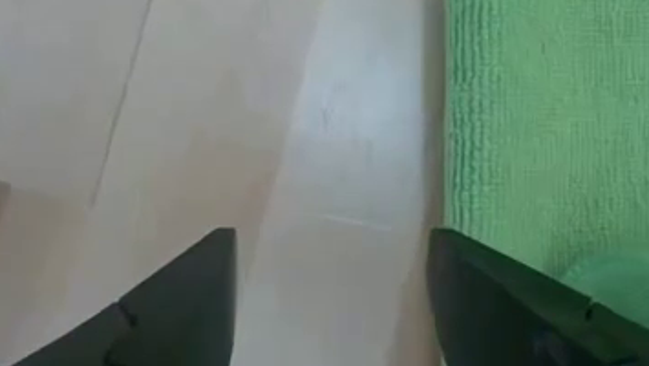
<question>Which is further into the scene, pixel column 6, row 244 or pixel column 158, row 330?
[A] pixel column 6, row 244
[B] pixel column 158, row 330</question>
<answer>[A] pixel column 6, row 244</answer>
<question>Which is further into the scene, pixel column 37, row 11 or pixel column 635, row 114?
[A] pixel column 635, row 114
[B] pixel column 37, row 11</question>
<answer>[A] pixel column 635, row 114</answer>
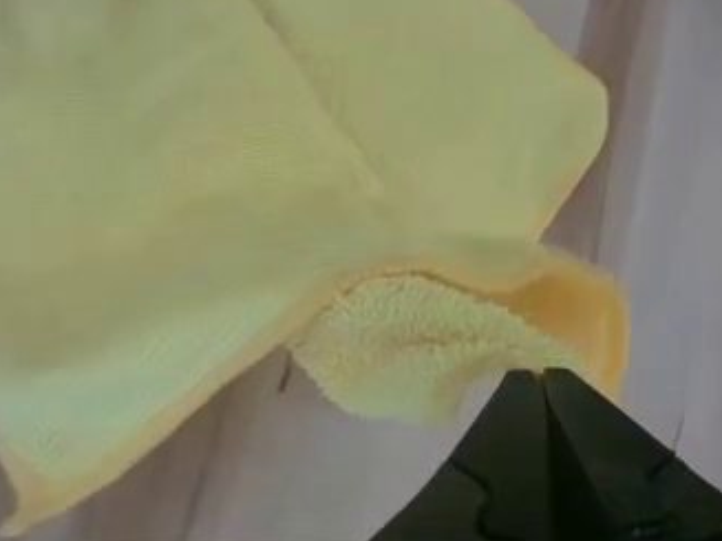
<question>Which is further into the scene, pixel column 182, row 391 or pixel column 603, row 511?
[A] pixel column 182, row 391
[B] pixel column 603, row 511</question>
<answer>[A] pixel column 182, row 391</answer>
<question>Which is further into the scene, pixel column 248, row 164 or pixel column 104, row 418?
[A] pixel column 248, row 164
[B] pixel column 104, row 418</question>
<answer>[A] pixel column 248, row 164</answer>
